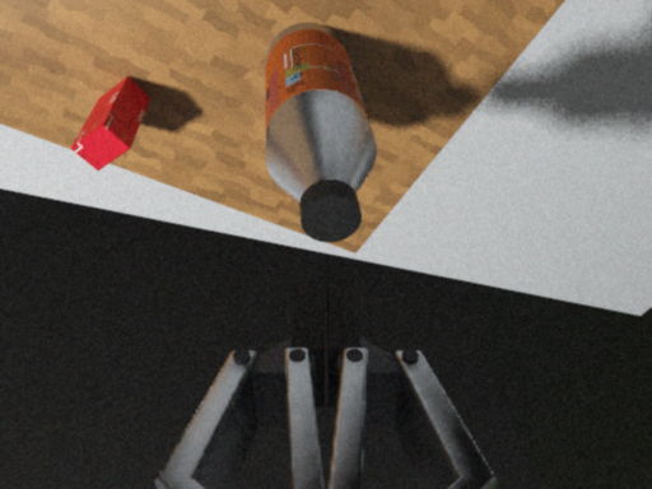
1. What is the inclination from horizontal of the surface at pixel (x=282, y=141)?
63 degrees
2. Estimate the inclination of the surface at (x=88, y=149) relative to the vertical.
90 degrees
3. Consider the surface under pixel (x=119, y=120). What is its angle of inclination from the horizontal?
90 degrees
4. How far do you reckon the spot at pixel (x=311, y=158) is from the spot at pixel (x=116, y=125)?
15.7 centimetres
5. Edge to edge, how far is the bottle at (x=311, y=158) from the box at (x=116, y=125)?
9.5 centimetres
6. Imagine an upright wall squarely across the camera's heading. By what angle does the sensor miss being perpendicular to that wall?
44 degrees
